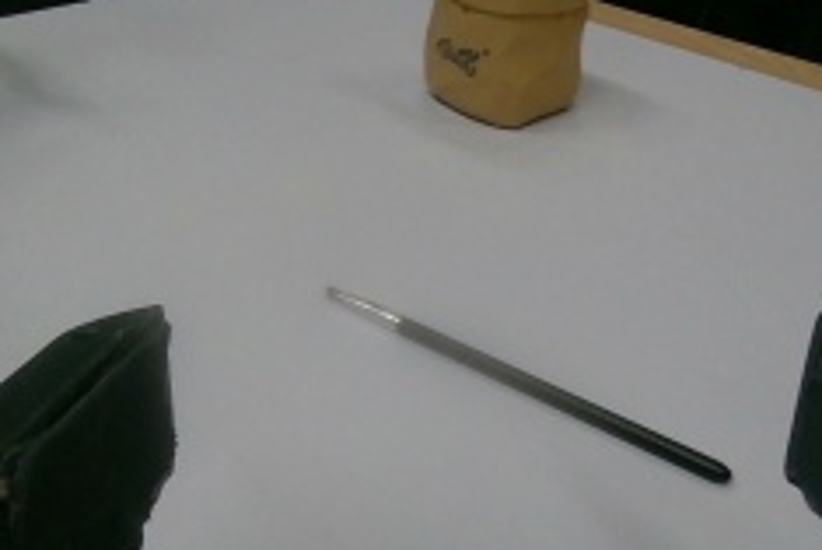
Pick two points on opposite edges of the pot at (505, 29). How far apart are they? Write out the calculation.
True size ≈ 7.7 cm
Edges: (431, 12), (585, 12)
Size in the image = 585 − 431 = 154 px
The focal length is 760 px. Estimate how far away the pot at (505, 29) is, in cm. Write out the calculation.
Depth = focal length × true size / size in the image = 760 × 7.7 / 154 = 38.0 cm
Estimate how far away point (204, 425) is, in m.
0.233
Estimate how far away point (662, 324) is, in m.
0.269
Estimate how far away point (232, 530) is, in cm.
20.3
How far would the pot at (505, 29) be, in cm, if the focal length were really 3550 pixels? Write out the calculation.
Depth = focal length × true size / size in the image = 3550 × 7.7 / 154 = 177.5 cm
